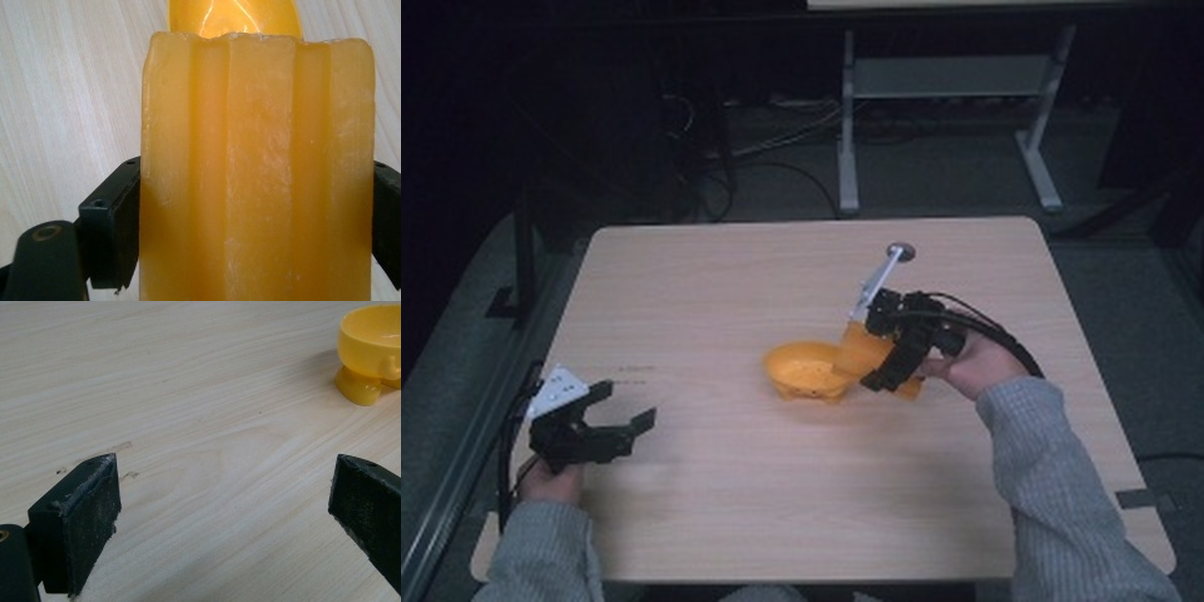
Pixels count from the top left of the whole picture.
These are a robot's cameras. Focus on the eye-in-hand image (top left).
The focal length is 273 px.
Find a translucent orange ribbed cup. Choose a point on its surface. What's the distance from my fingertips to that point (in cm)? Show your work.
Where the fingertips would meet: at (245, 166), depth ≈ 11.2 cm
Translucent orange ribbed cup: at (257, 170), depth ≈ 7.3 cm
Forward = object depth - fingertip depth = 7.3 - 11.2 = -3.9 cm
Right of the fingertips ≈ 0.0 cm
Down from the fingertips ≈ -0.1 cm
Total distance = √(forward² + right² + down²) = √((-3.9)² + 0.0² + (-0.1)²) = 3.9 cm
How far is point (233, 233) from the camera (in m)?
0.073
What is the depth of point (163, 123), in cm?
7.4
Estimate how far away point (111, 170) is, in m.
0.198
